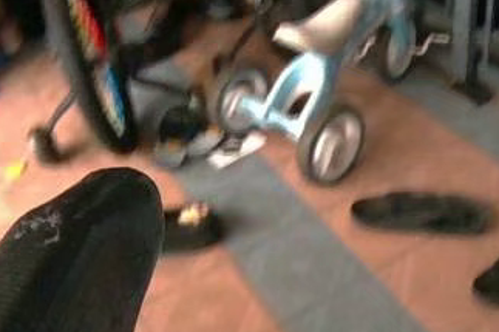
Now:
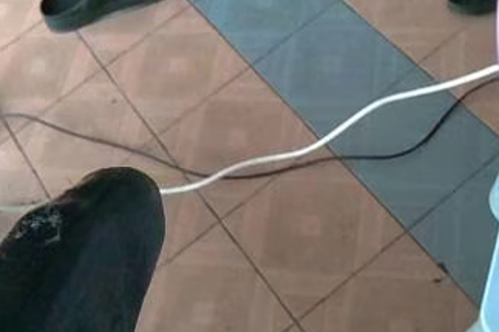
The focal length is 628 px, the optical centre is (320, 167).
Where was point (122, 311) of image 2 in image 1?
on the gripper
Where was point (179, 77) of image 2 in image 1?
[208, 330]
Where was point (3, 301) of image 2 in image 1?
on the gripper
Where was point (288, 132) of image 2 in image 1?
out of view
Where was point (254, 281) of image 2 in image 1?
out of view
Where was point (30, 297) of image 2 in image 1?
on the gripper
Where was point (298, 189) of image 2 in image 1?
out of view
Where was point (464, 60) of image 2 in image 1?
out of view
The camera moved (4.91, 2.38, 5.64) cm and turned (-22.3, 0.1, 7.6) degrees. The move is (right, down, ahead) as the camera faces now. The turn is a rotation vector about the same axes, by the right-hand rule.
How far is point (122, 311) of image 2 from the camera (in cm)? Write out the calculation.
In image 1: it moves with the camera, so can't triangulate
Depth: about 8.5 cm
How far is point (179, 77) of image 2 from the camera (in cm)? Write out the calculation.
In image 1: (208, 330)
Lens distortion: small
Without the rotation = (208, 330) rotated by (22.3, -0.1, -7.6) degrees = (216, 95)
Disparity in x = 216 - 179 = 37 px
Pixels from centre = 216 - 320 = -104 px
Depth = (focal length * move right - pixels from centre * move ahead) / disparity = (628 * 4.91 - (-104) * 5.64) / 37 = (3083.48 - (-586.56)) / 37 = 3670.04 / 37 = 99.2 cm
